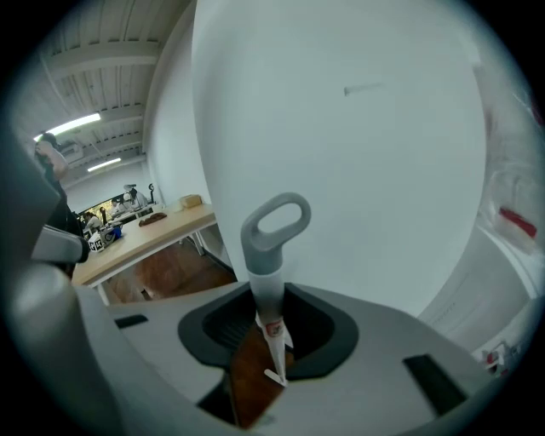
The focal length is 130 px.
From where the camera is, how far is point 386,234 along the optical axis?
12.9 centimetres

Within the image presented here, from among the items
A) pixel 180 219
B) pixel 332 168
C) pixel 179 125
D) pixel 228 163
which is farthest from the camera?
pixel 179 125

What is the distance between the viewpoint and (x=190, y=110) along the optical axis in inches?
27.37

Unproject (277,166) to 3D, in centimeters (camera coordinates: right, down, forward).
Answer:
(0.6, -7.8, 18.9)

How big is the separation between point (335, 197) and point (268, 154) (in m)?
0.12

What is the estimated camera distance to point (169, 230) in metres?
0.57

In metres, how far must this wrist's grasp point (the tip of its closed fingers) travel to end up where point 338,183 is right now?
0.14

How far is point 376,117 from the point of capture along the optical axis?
0.09 m

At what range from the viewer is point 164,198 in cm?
245.8

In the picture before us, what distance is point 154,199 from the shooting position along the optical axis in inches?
115.06

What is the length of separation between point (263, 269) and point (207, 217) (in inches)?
29.06

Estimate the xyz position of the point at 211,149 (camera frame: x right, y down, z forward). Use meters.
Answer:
(-0.149, -0.165, 0.274)

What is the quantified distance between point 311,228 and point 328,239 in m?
0.03

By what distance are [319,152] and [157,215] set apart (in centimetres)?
117.5

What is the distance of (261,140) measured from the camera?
187 mm

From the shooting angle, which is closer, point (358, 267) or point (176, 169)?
point (358, 267)

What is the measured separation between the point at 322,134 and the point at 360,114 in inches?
1.95

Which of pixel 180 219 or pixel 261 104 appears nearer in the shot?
pixel 261 104

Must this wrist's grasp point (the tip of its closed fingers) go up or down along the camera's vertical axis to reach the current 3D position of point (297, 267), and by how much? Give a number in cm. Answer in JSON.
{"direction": "down", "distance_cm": 4.9}

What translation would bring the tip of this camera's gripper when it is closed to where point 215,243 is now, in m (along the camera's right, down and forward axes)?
(-0.582, 0.220, 1.118)

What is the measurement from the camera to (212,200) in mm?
358

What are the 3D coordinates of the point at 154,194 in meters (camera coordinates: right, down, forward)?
(-3.434, -0.654, 2.915)

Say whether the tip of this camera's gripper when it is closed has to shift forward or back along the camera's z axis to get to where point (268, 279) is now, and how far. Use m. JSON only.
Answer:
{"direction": "back", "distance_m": 0.029}

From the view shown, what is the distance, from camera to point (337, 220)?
16.4 centimetres

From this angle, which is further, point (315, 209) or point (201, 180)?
point (201, 180)

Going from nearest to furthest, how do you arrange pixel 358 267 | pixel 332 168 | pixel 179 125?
pixel 332 168, pixel 358 267, pixel 179 125

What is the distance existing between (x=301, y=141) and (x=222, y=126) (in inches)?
7.18
